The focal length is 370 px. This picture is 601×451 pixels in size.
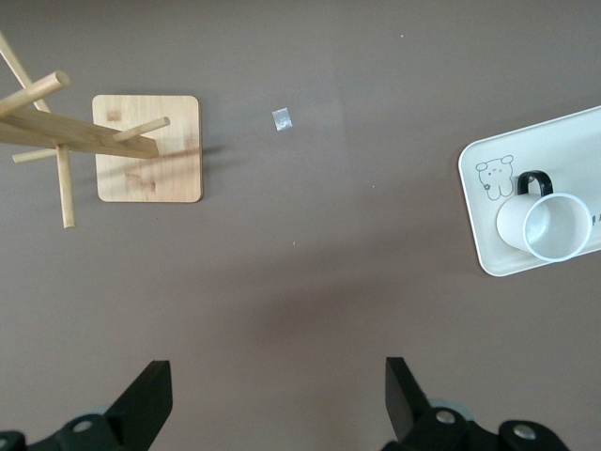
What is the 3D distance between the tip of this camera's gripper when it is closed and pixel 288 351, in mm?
458

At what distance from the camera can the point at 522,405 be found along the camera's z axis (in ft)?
2.01

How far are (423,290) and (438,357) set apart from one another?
0.12 meters

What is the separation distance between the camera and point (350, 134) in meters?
0.56

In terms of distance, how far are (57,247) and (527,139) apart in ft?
2.49

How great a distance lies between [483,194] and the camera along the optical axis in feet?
1.86

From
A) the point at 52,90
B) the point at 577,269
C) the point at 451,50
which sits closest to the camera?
the point at 52,90

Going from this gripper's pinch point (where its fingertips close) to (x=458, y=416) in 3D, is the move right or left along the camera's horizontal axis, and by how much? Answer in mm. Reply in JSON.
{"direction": "right", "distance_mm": 54}

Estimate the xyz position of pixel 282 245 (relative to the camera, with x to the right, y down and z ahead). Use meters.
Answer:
(-0.034, 0.026, 0.578)

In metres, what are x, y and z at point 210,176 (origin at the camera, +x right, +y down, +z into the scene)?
(-0.144, -0.083, 0.564)

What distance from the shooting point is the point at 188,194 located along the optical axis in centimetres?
56.0

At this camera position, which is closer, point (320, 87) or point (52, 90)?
point (52, 90)

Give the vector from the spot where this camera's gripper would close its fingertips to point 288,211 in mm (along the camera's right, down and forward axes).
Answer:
(-13, -90, 407)

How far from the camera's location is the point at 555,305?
1.941ft

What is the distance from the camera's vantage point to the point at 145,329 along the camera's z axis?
23.45 inches

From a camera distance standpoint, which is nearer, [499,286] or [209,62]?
[209,62]

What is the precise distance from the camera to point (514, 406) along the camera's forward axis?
2.007ft

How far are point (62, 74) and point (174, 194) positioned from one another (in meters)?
0.34

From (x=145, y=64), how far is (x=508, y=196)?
596 mm

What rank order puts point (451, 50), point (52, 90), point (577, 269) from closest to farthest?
1. point (52, 90)
2. point (451, 50)
3. point (577, 269)

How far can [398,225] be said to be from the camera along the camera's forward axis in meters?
0.57

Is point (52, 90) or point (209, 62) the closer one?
point (52, 90)

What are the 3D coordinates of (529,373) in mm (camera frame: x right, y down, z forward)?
(379, 241, 605)

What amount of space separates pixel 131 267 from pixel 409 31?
56.3 centimetres

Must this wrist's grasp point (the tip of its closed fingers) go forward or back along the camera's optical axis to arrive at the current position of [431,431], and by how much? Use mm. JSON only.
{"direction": "back", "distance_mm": 66}

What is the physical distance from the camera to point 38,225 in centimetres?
57.5

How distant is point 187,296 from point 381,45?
1.613 feet
